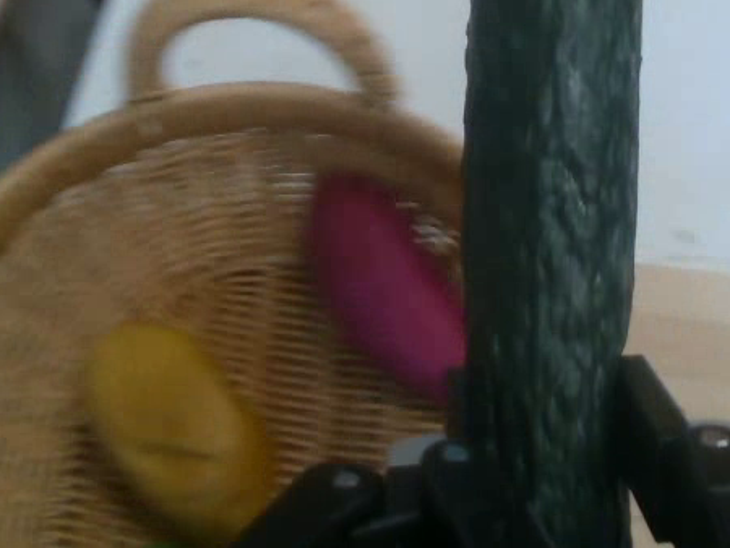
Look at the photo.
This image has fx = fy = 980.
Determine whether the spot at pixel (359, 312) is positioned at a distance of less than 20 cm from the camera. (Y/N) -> N
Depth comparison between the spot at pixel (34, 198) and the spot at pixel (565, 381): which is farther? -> spot at pixel (34, 198)
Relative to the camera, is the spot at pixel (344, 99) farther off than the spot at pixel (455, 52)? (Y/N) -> N
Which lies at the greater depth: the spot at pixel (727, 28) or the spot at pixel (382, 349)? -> spot at pixel (727, 28)
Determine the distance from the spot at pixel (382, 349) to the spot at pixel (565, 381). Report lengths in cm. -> 19.9
